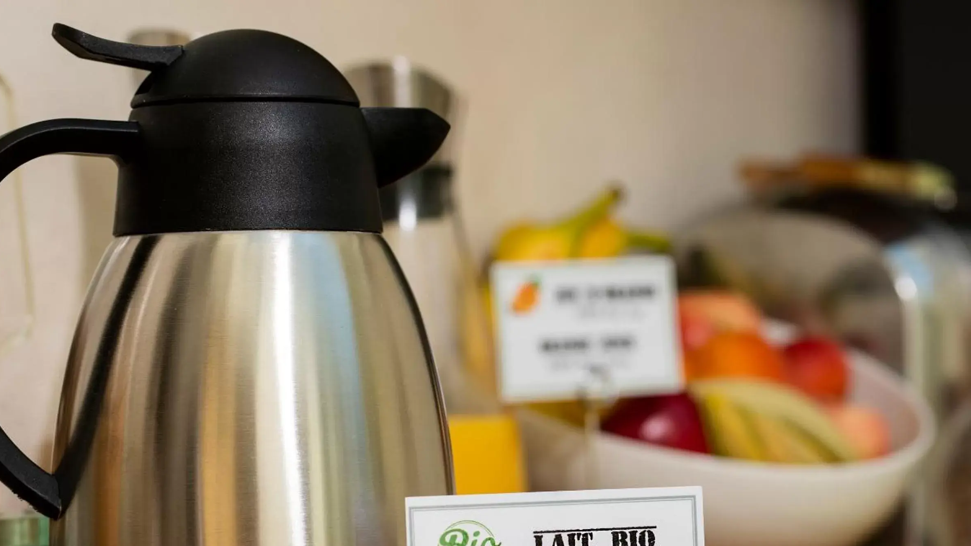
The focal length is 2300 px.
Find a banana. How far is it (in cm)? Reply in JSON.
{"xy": [771, 421], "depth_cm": 126.2}
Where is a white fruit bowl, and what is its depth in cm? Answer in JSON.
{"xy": [758, 493], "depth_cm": 121.6}
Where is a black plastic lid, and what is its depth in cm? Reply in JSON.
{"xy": [254, 138], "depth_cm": 80.6}
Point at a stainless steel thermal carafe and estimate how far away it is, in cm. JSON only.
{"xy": [229, 420], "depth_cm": 79.1}
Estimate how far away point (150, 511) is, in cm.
79.5
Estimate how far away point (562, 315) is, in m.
1.216
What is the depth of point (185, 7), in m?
1.145
